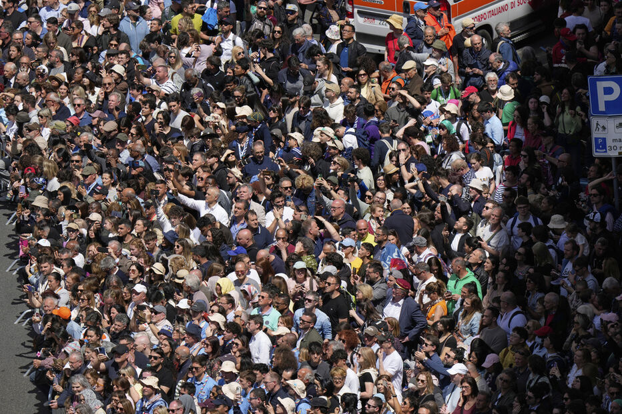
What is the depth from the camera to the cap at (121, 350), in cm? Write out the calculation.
Edge pixels: (111, 350), (128, 350)
True span across the line of sight ≈ 21.3 cm
Span in the image = 128 - 111 = 17 px
Focal length ≈ 6850 px
Depth = focal length × true span / span in the image = 6850 × 21.3 / 17 = 8582.6 cm
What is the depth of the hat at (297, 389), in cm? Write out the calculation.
Edge pixels: (288, 380), (305, 397)
True span across the line of sight ≈ 31.0 cm
Span in the image = √((305 - 288)² + (397 - 380)²) = 24 px
Depth = focal length × true span / span in the image = 6850 × 31.0 / 24 = 8847.9 cm
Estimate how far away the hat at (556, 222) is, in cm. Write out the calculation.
Edge pixels: (547, 224), (567, 224)
True span across the line of sight ≈ 26.1 cm
Span in the image = 567 - 547 = 20 px
Depth = focal length × true span / span in the image = 6850 × 26.1 / 20 = 8939.2 cm
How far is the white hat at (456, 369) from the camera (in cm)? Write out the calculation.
Edge pixels: (446, 369), (467, 369)
True span across the line of sight ≈ 28.3 cm
Span in the image = 467 - 446 = 21 px
Depth = focal length × true span / span in the image = 6850 × 28.3 / 21 = 9231.2 cm
